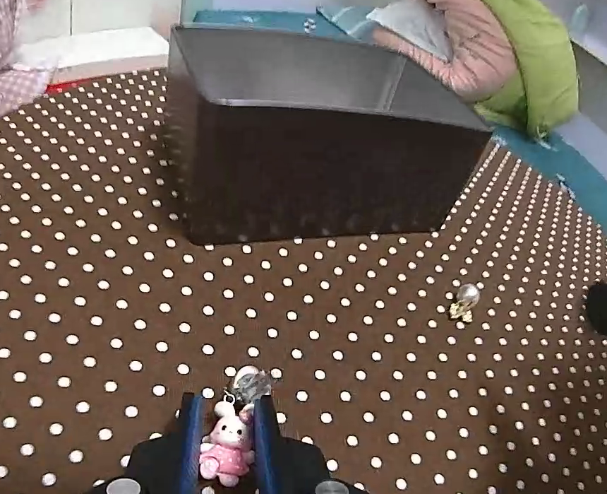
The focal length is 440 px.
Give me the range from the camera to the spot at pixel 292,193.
about 180mm
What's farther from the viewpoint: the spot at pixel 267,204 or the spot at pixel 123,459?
the spot at pixel 267,204
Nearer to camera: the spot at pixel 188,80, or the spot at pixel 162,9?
the spot at pixel 188,80
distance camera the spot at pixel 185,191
about 180mm
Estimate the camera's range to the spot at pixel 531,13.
about 1106mm
